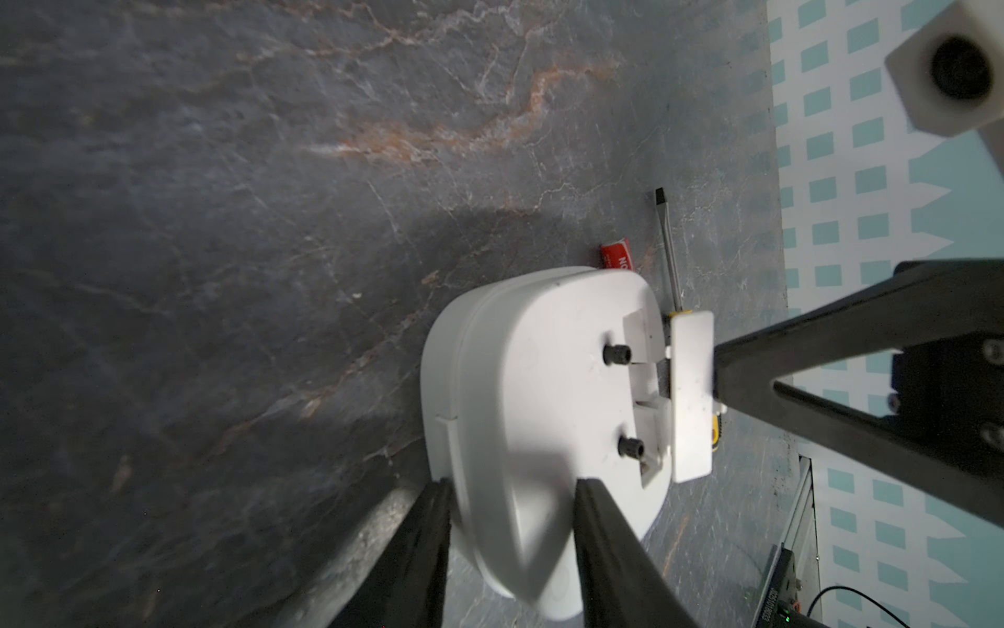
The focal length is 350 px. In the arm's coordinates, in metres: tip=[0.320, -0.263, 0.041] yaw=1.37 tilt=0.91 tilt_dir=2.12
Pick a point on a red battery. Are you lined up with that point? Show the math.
Red battery: at (615, 251)
Where the gripper would land, going straight down: (506, 503)
Gap right in the picture ≈ 0.087 m
Gap up in the picture ≈ 0.082 m
Picture right, in the arm's axes = (cos(yaw), sin(yaw)) = (cos(1.37), sin(1.37)) = (0.199, 0.980)
Picture up, in the arm's axes = (-sin(yaw), cos(yaw)) = (-0.980, 0.199)
Move = gap right × picture right + gap up × picture up = 0.087 × (0.199, 0.980) + 0.082 × (-0.980, 0.199) = (-0.063, 0.102) m
Target = tip + move = (0.320, -0.263) + (-0.063, 0.102) = (0.257, -0.161) m
Length of the move = √((-0.063)² + 0.102²) = 0.120 m
Lined up (within 0.02 m)? 0.120 ≥ 0.02, so no
